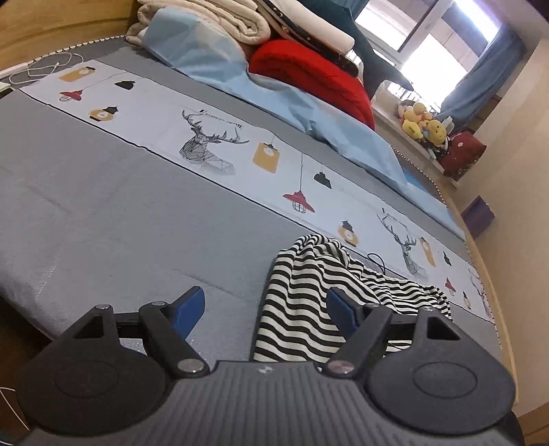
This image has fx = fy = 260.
Question: Estimate the distance between the camera and the spot at pixel 357,125. Answer in inches.
Answer: Approximately 34.2 inches

Question: Estimate the distance between the camera and the spot at pixel 194,17. Answer in inches.
Answer: Approximately 24.8 inches

Question: Estimate the distance between the camera and the striped garment at 302,302. Answer in inches.
Answer: Approximately 12.8 inches

Question: Estimate the distance between the camera and the red pillow at 308,73. Answer in inches.
Answer: Approximately 31.3 inches

Question: Estimate the distance between the camera and the spot at pixel 225,178. Answer in inches.
Answer: Approximately 19.0 inches

Question: Estimate the distance between the camera and the spot at pixel 112,125. Answer in inches.
Answer: Approximately 16.5 inches

